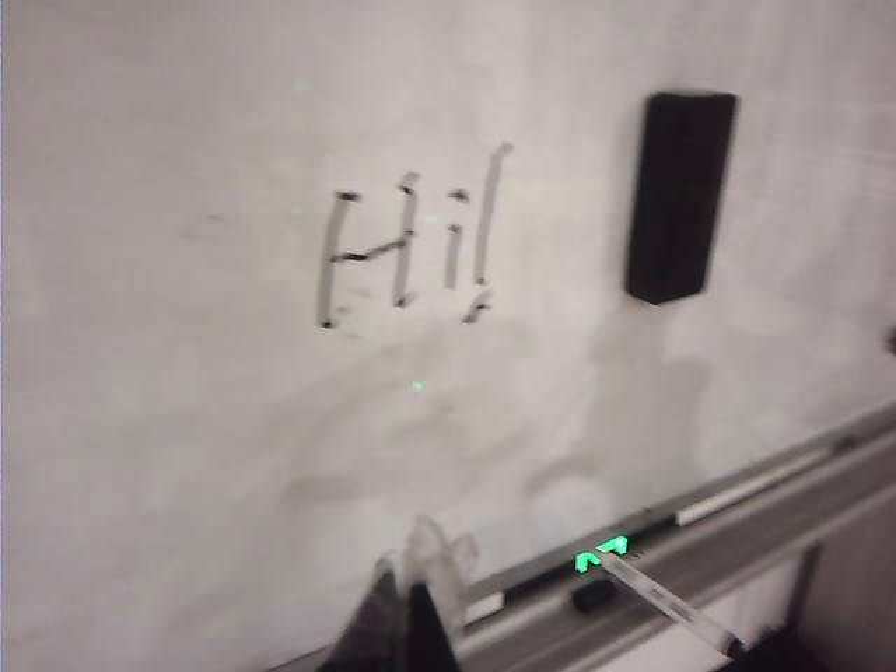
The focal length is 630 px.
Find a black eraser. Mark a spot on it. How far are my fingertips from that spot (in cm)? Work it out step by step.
Where the fingertips would meet: at (397, 592), depth: about 9.5 cm
Black eraser: at (686, 139), depth: about 36.3 cm
Ahead = object depth - fingertip depth = 36.3 - 9.5 = 26.8 cm
Right of the fingertips: about 13.8 cm
Down from the fingertips: about -15.1 cm
Total distance = sqrt(ahead^2 + right^2 + down^2) = sqrt(26.8^2 + 13.8^2 + (-15.1)^2) = 33.7 cm
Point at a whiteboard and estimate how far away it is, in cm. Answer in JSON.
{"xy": [219, 455], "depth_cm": 31.1}
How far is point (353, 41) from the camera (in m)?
0.271
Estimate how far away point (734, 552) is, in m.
0.549
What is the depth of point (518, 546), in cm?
46.5
